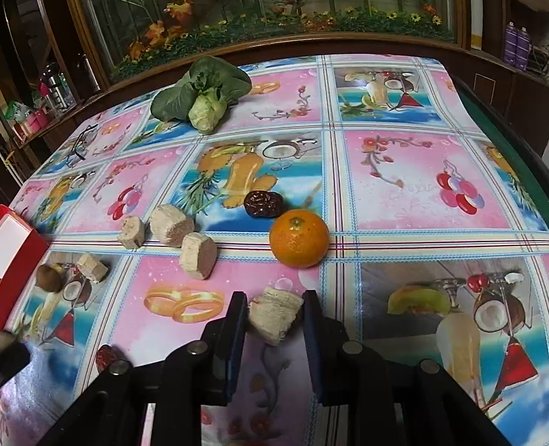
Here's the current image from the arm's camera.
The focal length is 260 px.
pixel (319, 245) camera range: 5.0 inches
pixel (305, 440) camera range: 3.1 inches
pixel (101, 120) camera range: 16.4 inches
pixel (113, 343) camera range: 4.8 inches
pixel (416, 316) camera range: 4.3 inches
pixel (174, 78) camera range: 39.5 inches
measured depth of pixel (204, 425): 3.5 inches
